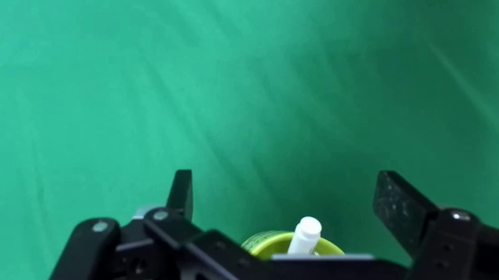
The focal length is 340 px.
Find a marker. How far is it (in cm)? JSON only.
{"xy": [305, 235], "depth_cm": 19.8}
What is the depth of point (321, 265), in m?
0.094
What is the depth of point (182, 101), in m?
0.340
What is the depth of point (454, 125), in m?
0.339
